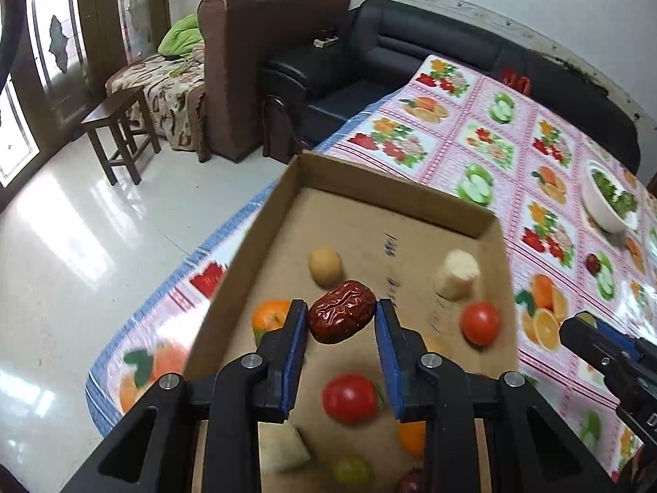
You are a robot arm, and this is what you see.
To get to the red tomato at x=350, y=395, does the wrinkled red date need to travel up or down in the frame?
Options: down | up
down
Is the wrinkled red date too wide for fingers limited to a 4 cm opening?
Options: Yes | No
No
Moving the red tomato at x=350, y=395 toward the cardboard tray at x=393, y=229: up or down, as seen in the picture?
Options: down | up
up
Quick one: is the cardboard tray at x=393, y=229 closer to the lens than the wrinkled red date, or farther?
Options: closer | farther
farther
